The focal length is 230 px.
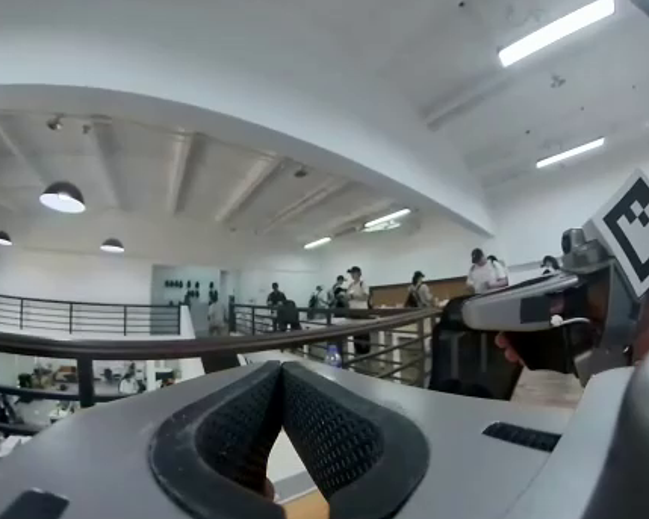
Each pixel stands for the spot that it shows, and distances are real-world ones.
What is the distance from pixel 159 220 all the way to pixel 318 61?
17.760 feet

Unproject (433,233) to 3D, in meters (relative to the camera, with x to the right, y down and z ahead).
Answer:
(2.696, -0.609, 5.535)

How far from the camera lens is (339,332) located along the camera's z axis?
1369mm

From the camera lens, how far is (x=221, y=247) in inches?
233.90

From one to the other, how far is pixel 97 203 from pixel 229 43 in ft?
17.952

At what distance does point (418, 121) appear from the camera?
2909 millimetres

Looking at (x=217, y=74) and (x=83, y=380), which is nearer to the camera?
(x=83, y=380)

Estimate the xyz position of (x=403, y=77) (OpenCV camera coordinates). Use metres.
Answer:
(1.118, -2.300, 2.468)

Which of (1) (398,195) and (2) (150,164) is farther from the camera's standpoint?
(2) (150,164)

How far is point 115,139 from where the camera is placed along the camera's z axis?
2544mm

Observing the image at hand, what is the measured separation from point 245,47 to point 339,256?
5.753m

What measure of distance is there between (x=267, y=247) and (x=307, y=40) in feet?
16.987

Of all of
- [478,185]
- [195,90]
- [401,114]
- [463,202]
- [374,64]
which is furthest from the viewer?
[478,185]

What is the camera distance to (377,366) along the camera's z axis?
285.0 centimetres

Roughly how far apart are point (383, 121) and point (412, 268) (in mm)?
4150

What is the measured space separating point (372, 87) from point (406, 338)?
2.934 metres

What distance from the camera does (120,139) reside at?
2.586 m

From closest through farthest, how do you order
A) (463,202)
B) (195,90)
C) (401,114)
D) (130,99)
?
1. (130,99)
2. (195,90)
3. (401,114)
4. (463,202)

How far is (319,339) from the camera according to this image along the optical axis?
1265mm

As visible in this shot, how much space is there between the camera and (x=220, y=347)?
908 millimetres

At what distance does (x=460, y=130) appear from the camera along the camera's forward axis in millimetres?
3293

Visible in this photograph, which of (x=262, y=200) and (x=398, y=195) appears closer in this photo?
(x=398, y=195)

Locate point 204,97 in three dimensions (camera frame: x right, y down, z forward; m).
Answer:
(-0.633, -0.921, 0.986)
